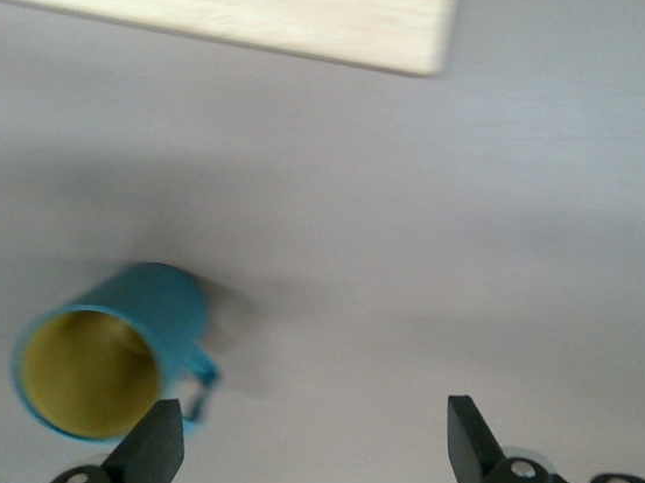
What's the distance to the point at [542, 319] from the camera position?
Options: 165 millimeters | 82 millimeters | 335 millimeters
335 millimeters
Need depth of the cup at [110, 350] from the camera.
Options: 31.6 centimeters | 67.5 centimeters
31.6 centimeters
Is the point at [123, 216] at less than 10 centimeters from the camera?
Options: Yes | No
No
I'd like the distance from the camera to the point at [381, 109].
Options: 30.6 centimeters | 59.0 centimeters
30.6 centimeters
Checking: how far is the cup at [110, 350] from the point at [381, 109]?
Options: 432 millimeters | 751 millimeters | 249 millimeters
249 millimeters
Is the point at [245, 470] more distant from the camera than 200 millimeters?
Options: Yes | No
Yes
